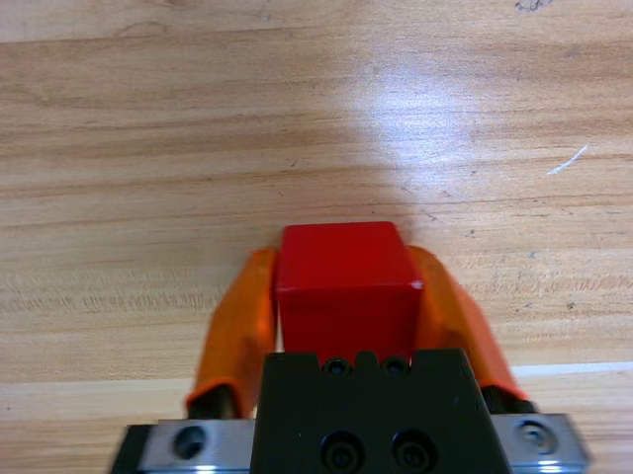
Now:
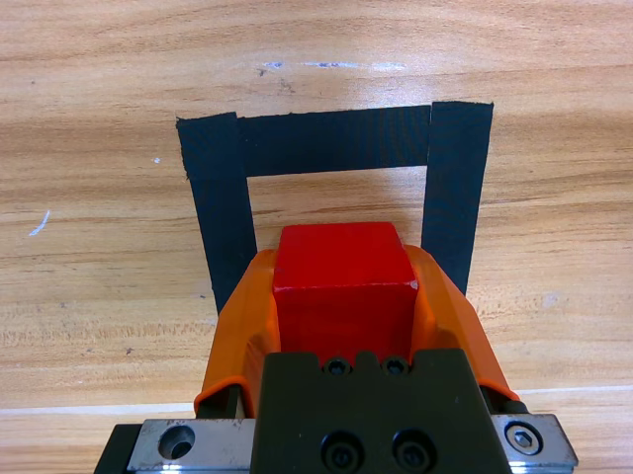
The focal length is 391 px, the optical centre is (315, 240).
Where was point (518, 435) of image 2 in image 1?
on the gripper
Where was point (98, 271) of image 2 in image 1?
[595, 215]
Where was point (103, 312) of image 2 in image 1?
[570, 262]
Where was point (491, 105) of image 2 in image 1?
out of view
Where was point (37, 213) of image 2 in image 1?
[571, 149]
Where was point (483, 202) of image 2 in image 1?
out of view
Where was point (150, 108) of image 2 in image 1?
out of view
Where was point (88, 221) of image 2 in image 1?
[621, 158]
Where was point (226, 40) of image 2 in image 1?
out of view
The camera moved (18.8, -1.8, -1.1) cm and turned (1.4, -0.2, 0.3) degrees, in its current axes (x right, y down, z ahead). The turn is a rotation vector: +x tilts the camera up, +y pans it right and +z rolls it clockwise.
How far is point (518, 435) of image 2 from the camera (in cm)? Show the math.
Match in image 1: it moves with the camera, so can't triangulate
Estimated depth ~ 7.4 cm
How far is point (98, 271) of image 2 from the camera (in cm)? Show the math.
Match in image 1: (595, 215)
Lens distortion: small
With the camera's turn undone = (595, 215) rotated by (-1.4, 0.2, -0.3) degrees = (597, 223)
Shift in x = 597 - 98 = 499 px
Pixels from centre = 597 - 315 = 282 px
Depth = (focal length * move right - pixels from centre * move ahead) / shift = (391 * 18.8 - 282 * (-1.1)) / 499 = (7350.8 - (-310.2)) / 499 = 7661 / 499 = 15.4 cm
